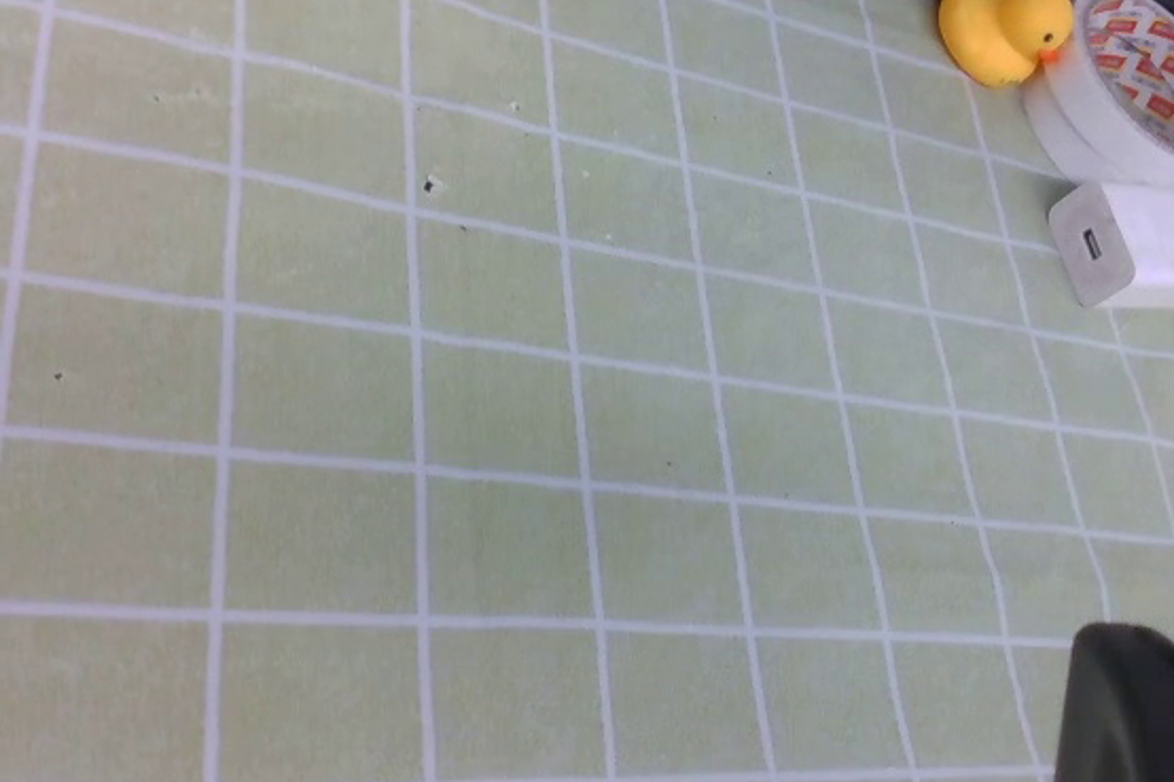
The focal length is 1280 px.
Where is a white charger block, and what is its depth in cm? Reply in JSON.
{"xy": [1132, 244], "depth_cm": 49.1}
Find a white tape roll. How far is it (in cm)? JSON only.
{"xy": [1136, 92], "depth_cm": 57.0}
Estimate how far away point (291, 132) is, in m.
0.356
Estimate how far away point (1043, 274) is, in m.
0.502
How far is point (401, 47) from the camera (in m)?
0.388
